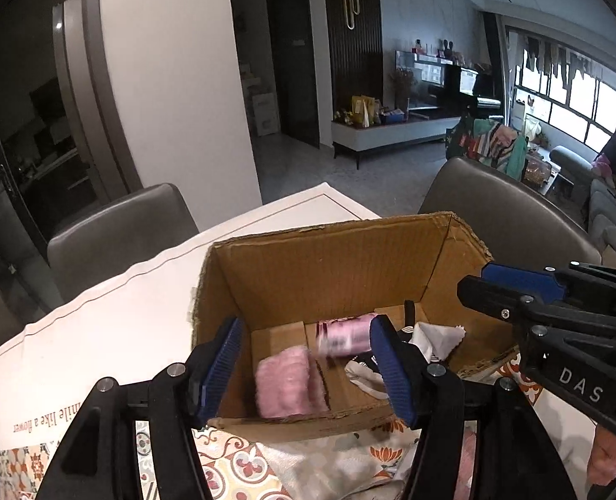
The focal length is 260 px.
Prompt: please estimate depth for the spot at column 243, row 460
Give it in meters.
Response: Around 0.192 meters.

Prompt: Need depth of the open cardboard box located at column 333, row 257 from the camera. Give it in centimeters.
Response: Estimated at 23.3 centimeters.

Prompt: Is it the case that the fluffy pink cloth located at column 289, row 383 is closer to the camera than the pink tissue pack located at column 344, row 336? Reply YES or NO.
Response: YES.

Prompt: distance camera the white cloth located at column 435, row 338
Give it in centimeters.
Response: 19.7 centimeters or so.

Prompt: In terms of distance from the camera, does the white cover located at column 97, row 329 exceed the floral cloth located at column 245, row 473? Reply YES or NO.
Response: YES.

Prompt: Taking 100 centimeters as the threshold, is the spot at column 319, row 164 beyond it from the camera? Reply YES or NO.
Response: YES.

